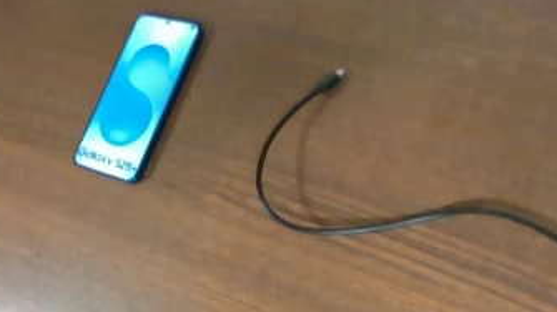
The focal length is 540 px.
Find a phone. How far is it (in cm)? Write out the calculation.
Pixel: (127, 120)
Opposite edges: (105, 173), (172, 19)
Size in the image = √((172 - 105)² + (173 - 19)²) = 168 px
Real size ≈ 15.8 cm
Distance from the camera = focal length · real size / size in the image = 540 · 15.8 / 168 = 50.8 cm
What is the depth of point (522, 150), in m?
0.39
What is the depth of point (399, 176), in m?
0.41
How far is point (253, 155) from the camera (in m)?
0.45
